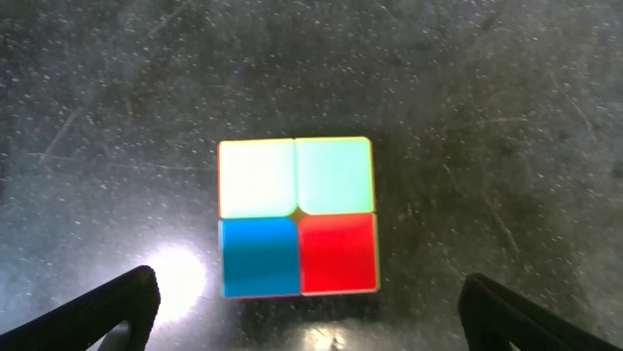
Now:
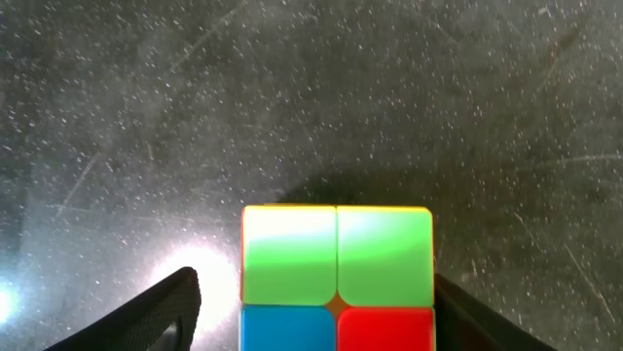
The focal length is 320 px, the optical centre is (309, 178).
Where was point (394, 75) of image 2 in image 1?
[345, 47]
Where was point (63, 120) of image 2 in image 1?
[46, 77]
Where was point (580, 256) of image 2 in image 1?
[494, 200]
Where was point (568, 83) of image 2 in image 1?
[486, 59]
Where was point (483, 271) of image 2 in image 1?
[416, 212]
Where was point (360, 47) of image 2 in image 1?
[317, 22]
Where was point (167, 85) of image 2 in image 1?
[146, 48]
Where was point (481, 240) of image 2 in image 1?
[415, 186]
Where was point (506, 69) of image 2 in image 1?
[438, 45]
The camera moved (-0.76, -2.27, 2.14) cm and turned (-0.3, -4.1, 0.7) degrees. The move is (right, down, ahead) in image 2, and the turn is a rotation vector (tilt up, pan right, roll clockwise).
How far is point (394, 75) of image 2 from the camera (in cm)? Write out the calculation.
Match in image 1: (345, 47)
Lens distortion: small
With the camera's turn undone = (345, 47) rotated by (0.3, 4.1, -0.7) degrees = (367, 43)
Disparity in y = 43 - 75 = -32 px
Pixels from centre = 43 - 178 = -135 px
Depth = (focal length * move down - pixels from centre * move ahead) / disparity = (320 * (-2.27) - (-135) * 2.14) / (-32) = (-726.4 - (-288.9)) / (-32) = -437.5 / (-32) = 13.7 cm
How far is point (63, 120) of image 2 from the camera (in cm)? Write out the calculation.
Match in image 1: (46, 77)
Lens distortion: small
With the camera's turn undone = (46, 77) rotated by (0.3, 4.1, -0.7) degrees = (81, 84)
Disparity in y = 84 - 120 = -36 px
Pixels from centre = 84 - 178 = -94 px
Depth = (focal length * move down - pixels from centre * move ahead) / disparity = (320 * (-2.27) - (-94) * 2.14) / (-36) = (-726.4 - (-201.16)) / (-36) = -525.24 / (-36) = 14.6 cm
